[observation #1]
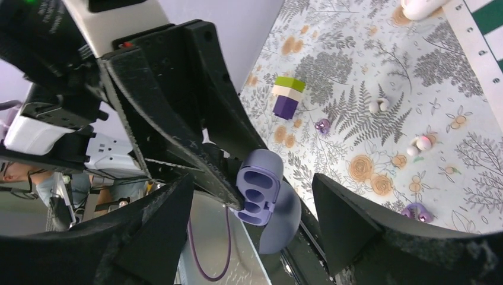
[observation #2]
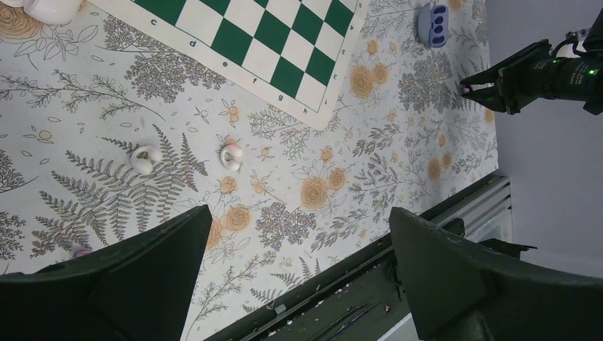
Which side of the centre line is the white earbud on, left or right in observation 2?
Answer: left
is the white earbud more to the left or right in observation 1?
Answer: right
